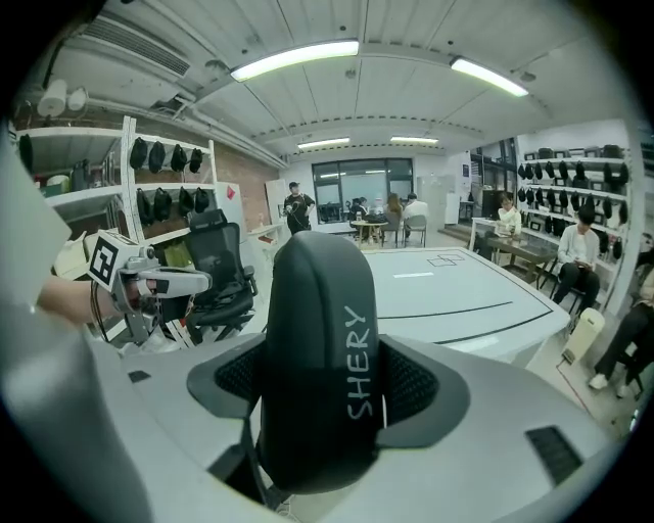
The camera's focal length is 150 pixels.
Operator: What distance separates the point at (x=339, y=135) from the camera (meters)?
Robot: Approx. 3.442 m.
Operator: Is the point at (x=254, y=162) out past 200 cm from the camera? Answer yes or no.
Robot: Yes.
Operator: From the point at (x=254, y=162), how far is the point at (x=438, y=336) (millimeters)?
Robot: Approx. 4663 mm.
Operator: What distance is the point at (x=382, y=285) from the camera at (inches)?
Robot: Approx. 16.8 in.
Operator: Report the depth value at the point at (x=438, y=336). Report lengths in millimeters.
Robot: Approx. 230 mm.
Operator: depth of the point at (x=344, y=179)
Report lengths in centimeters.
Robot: Approx. 489.3 cm.
